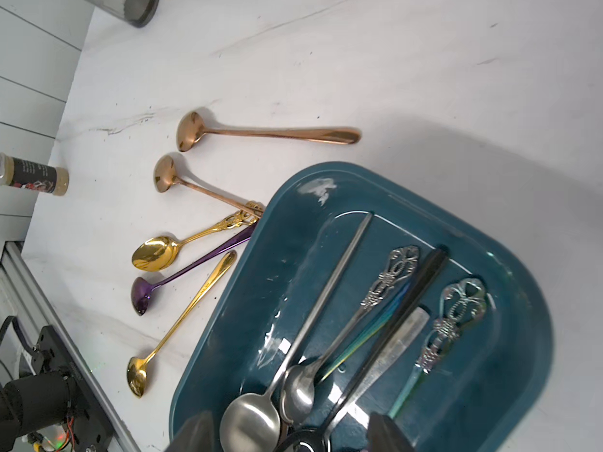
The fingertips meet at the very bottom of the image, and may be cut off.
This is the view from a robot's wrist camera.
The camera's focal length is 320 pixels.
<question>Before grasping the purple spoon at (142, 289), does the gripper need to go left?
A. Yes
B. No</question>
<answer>A</answer>
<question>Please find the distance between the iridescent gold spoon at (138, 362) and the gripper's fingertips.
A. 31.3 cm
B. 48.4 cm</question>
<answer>A</answer>
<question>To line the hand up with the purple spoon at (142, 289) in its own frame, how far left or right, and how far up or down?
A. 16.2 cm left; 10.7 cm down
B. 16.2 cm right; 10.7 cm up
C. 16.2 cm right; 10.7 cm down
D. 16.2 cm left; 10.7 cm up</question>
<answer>A</answer>
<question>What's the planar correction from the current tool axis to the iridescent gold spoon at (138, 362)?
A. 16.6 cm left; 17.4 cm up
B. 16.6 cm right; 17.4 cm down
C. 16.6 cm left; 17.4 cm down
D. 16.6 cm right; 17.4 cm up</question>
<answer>C</answer>
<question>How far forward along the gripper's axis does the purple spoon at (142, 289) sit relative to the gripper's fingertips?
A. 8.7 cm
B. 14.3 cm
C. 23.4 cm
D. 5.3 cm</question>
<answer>C</answer>
